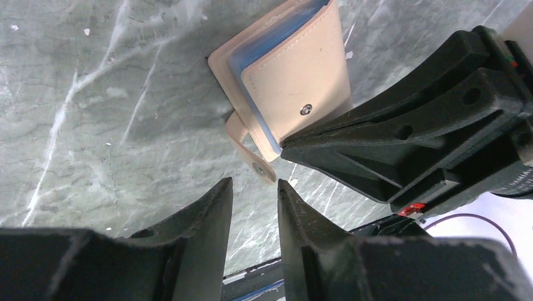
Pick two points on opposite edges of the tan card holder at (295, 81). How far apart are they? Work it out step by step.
Physical size ≈ 8.9 cm
Opposite edges: (225, 129), (343, 47)
Size in the image = sqrt((343 - 225)^2 + (129 - 47)^2) = 144 px
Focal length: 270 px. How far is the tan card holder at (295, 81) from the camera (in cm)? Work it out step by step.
Distance from the camera = focal length * physical size / size in the image = 270 * 8.9 / 144 = 16.7 cm
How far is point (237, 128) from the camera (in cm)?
17.8
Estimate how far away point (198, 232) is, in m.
0.076
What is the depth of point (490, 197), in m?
0.657
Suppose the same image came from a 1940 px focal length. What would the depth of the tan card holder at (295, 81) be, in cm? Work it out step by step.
Distance from the camera = focal length * physical size / size in the image = 1940 * 8.9 / 144 = 119.9 cm
